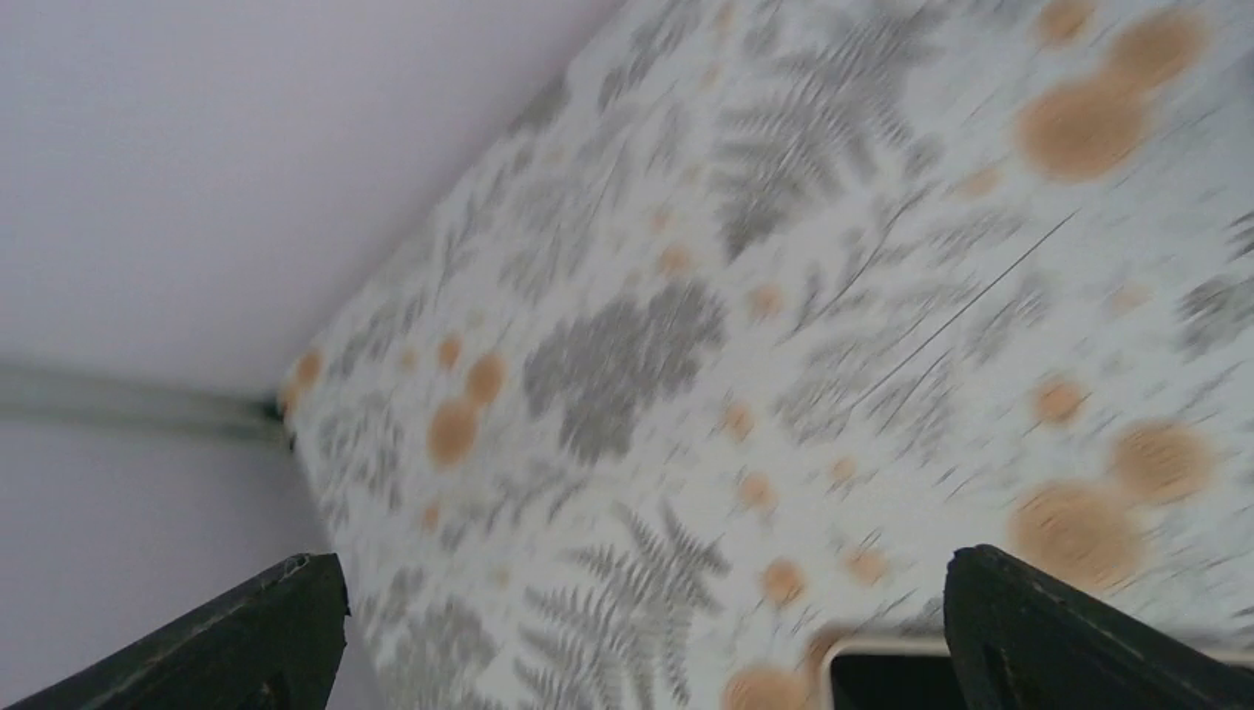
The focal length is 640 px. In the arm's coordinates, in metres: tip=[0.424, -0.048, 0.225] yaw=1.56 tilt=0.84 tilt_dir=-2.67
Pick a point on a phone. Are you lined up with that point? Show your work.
Phone: at (886, 673)
Going straight down, the gripper lands at: (870, 552)
Gap right in the picture ≈ 0.003 m
Gap up in the picture ≈ -0.047 m
Picture right, in the arm's axes = (cos(yaw), sin(yaw)) = (cos(1.56), sin(1.56)) = (0.011, 1.000)
Picture up, in the arm's axes = (-sin(yaw), cos(yaw)) = (-1.000, 0.011)
Move = gap right × picture right + gap up × picture up = 0.003 × (0.011, 1.000) + (-0.047) × (-1.000, 0.011) = (0.047, 0.002) m
Goal = tip + move = (0.424, -0.048) + (0.047, 0.002) = (0.471, -0.046) m
Length of the move = √(0.047² + 0.002²) = 0.047 m
Lined up (within 0.02 m)? 0.047 ≥ 0.02, so no
